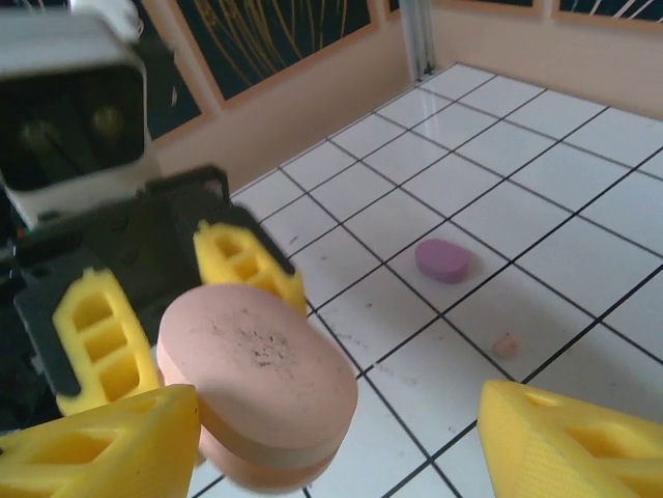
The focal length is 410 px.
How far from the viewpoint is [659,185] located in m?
0.454

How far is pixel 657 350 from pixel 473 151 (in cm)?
33.8

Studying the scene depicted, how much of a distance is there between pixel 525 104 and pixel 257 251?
0.623 metres

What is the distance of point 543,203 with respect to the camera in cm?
48.4

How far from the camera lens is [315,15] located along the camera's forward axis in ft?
2.241

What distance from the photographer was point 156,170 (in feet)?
0.544

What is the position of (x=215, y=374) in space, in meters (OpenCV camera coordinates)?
(-0.028, 0.030, 0.101)

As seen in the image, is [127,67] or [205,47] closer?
[127,67]

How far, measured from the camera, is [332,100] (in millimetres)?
774

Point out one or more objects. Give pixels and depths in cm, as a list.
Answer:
- lilac oval case (442, 260): 43.9 cm

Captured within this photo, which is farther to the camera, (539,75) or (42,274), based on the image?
(539,75)

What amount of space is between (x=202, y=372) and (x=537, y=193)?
19.64 inches

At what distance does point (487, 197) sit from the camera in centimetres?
51.6

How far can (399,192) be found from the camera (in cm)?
57.0

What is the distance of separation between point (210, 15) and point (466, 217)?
475 mm

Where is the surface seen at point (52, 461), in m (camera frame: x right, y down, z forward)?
(-0.046, 0.034, 0.067)

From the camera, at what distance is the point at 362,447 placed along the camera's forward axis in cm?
35.7

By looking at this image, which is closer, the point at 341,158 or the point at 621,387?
the point at 621,387
